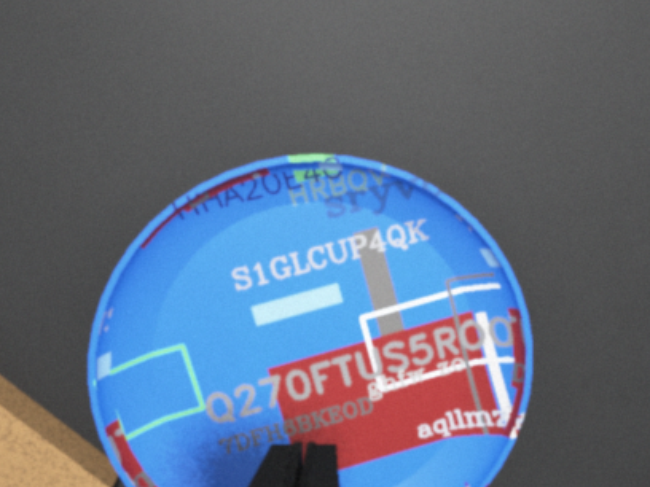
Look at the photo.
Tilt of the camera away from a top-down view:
12 deg
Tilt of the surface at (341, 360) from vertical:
90 deg
